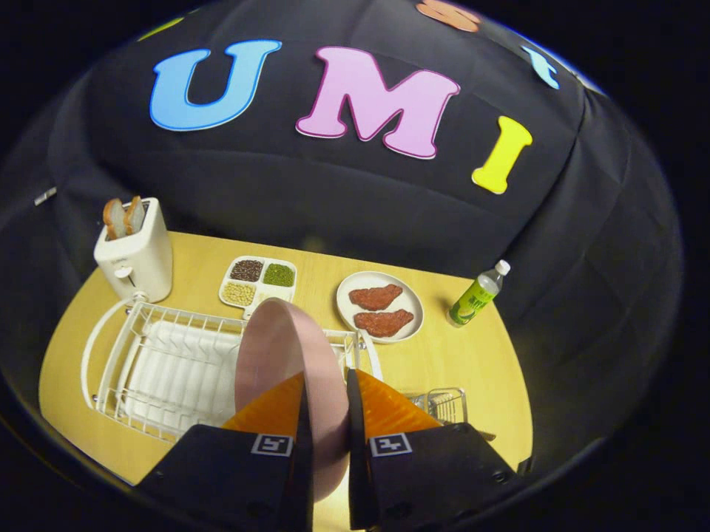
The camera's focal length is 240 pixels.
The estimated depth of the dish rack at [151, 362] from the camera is 27.4 cm.
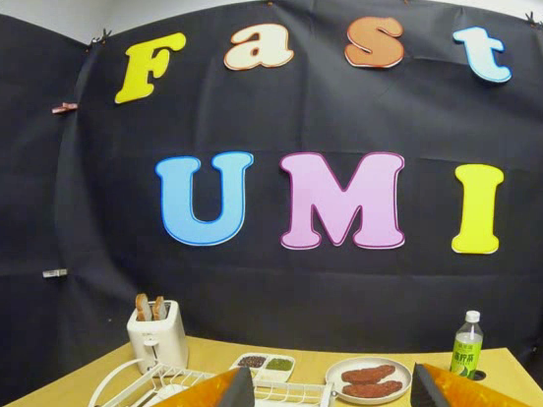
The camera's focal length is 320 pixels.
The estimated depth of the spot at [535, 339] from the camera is 71.2 cm.
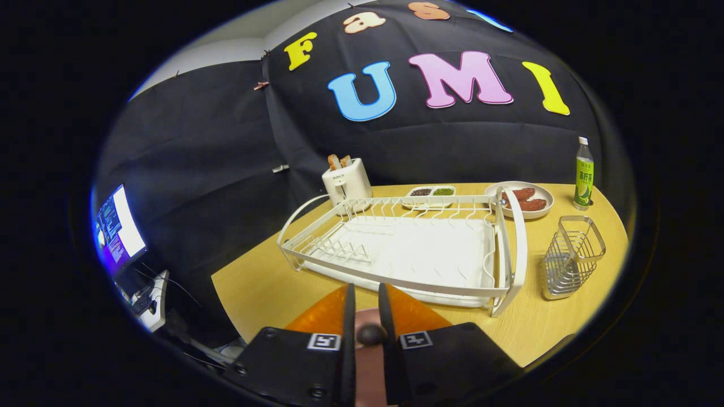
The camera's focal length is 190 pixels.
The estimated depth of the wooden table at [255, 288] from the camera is 33.3 cm.
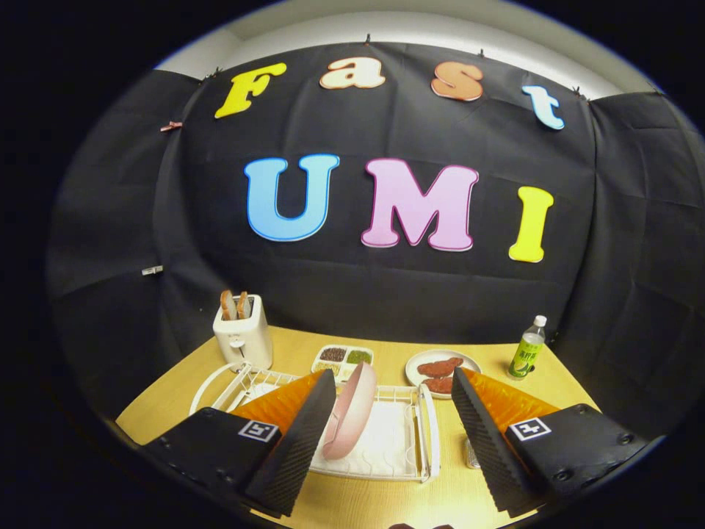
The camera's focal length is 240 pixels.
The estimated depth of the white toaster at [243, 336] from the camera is 51.2 cm.
